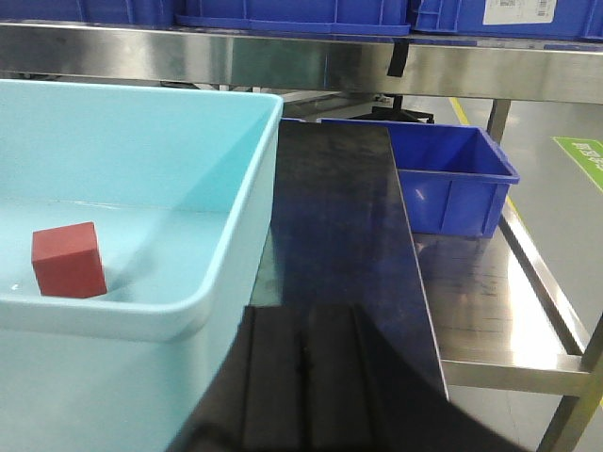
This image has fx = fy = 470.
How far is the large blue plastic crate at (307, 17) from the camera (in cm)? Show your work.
True size ≈ 34.5 cm
Edges: (177, 17), (405, 17)
Apparent size = 405 - 177 = 228 px
Distance from the camera = focal length · true size / apparent size = 470 · 34.5 / 228 = 71.1 cm
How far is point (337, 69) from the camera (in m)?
0.563
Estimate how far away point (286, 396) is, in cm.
8.0
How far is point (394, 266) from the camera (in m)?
0.350
